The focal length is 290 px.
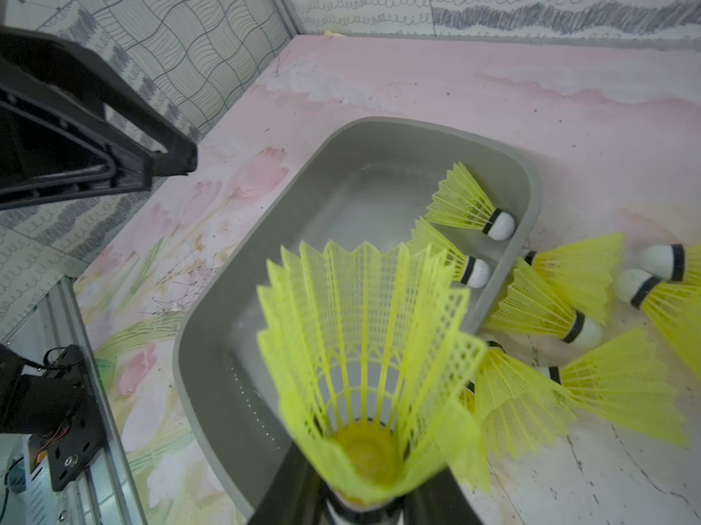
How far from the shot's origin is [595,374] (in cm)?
19.2

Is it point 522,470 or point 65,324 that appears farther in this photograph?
point 65,324

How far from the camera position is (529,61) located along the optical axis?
37.7 cm

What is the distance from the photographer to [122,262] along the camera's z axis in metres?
0.551

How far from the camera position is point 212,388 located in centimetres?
31.1

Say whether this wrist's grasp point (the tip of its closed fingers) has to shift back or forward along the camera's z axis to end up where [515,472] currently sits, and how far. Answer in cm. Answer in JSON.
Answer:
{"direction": "forward", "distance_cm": 11.6}

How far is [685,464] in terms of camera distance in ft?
0.596

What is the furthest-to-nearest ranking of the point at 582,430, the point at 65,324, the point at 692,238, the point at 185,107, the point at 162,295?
the point at 185,107 > the point at 65,324 > the point at 162,295 > the point at 692,238 > the point at 582,430

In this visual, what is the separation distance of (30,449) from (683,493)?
66.9cm

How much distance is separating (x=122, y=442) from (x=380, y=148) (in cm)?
46.3

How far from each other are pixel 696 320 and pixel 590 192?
0.139 meters

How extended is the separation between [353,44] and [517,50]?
31.7 cm

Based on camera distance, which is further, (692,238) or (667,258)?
(692,238)

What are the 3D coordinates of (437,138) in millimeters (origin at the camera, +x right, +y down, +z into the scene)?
(93, -123, 307)

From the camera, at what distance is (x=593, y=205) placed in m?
0.268

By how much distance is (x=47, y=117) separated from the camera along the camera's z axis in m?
0.121

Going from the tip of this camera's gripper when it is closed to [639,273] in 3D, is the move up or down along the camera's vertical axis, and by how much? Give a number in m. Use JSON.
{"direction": "up", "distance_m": 0.041}

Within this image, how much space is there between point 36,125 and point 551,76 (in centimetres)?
47.2

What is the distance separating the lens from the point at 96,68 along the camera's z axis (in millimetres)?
152

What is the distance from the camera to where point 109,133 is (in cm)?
12.5

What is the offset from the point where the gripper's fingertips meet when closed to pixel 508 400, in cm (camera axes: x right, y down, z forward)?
(11.2, 4.5, 11.6)

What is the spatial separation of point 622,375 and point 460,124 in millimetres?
305

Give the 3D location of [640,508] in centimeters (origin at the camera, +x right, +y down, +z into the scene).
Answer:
(18.1, 14.3, 18.1)

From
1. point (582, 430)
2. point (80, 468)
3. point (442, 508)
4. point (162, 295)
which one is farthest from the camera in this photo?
point (162, 295)

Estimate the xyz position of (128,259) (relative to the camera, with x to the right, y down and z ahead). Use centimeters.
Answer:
(-40.7, -0.6, 54.9)

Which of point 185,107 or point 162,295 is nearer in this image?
point 162,295

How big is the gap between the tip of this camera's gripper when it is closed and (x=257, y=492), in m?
0.191
